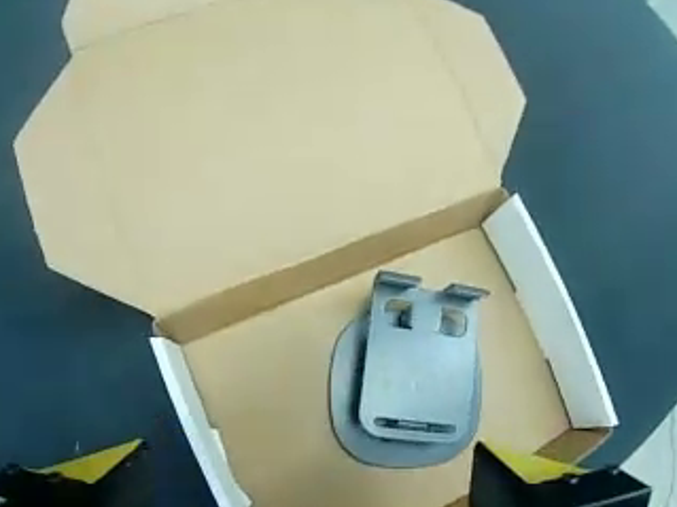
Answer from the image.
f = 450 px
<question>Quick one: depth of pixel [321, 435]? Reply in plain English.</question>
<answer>The camera is 21.7 centimeters from pixel [321, 435].</answer>
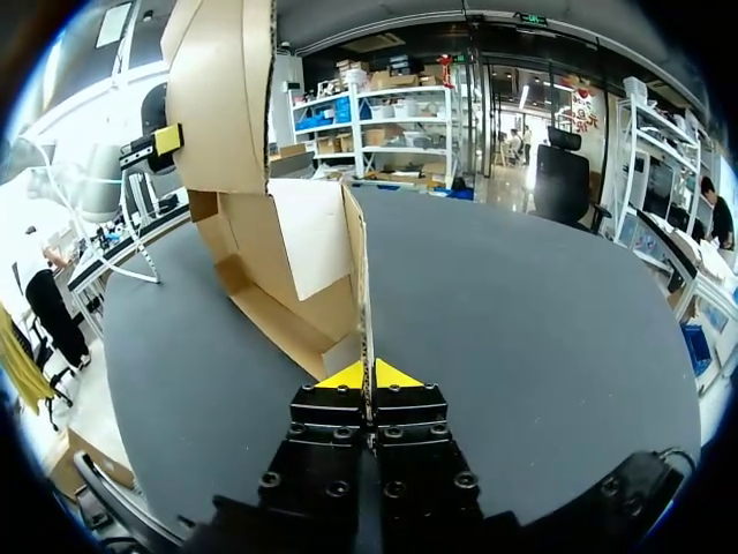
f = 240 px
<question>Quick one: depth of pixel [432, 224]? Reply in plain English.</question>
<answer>The camera is 40.2 centimeters from pixel [432, 224].</answer>
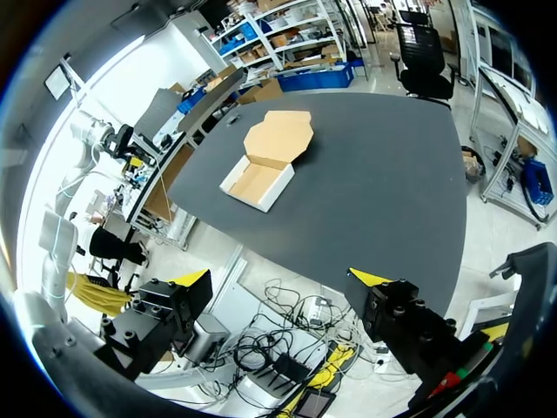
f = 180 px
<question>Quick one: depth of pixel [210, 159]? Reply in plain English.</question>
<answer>The camera is 78.7 centimeters from pixel [210, 159].</answer>
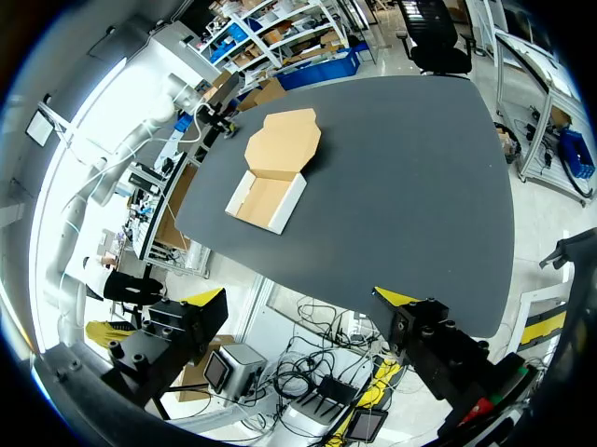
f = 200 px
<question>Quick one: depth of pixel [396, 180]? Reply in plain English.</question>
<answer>The camera is 34.7 centimeters from pixel [396, 180].</answer>
